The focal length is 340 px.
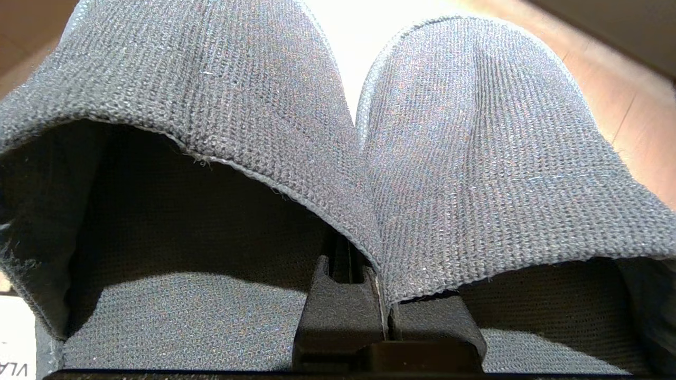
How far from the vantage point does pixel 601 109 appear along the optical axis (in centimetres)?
81.1
